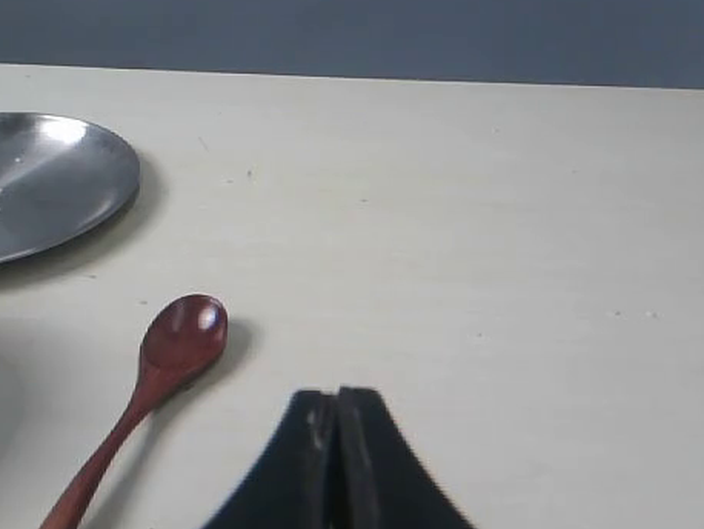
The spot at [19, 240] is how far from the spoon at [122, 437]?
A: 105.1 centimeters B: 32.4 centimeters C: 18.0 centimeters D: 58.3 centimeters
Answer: C
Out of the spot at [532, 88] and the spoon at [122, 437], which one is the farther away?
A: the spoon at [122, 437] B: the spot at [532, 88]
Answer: B
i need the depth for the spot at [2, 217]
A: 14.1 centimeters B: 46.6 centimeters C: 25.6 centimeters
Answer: B
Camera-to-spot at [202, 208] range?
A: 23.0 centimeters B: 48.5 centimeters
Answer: B
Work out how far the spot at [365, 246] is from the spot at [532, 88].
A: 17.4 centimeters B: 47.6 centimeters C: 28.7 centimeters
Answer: C
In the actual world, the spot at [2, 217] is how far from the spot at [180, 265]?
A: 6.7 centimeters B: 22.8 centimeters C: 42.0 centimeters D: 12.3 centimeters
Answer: D
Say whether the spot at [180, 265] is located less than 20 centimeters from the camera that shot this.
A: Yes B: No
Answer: B
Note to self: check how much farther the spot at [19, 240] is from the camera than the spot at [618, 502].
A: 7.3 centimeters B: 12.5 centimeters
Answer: B
